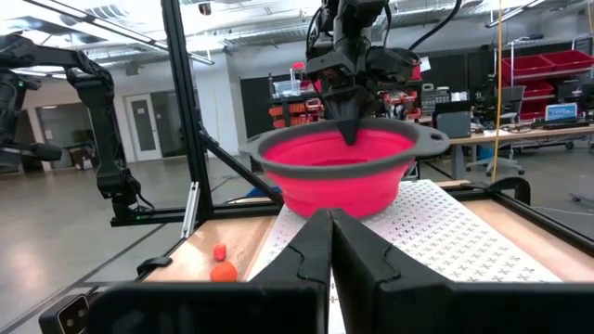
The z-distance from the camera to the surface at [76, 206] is 4302 millimetres.
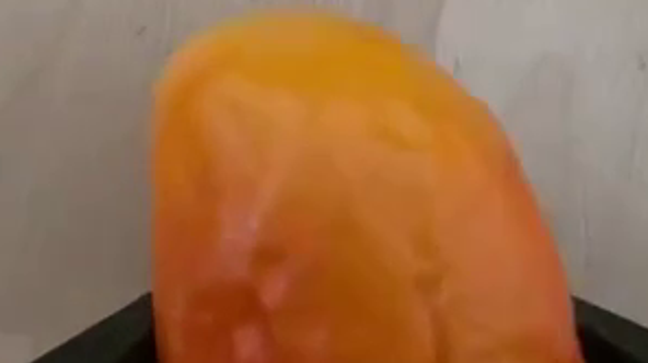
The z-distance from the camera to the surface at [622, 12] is 120 millimetres.
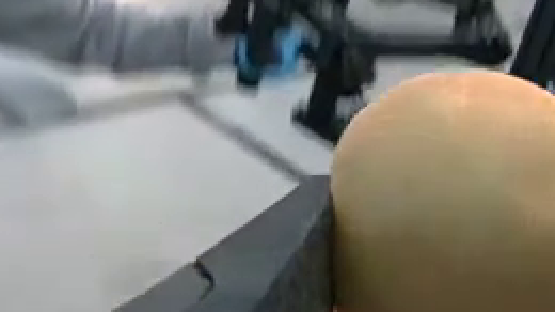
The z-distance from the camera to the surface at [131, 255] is 1924 millimetres.
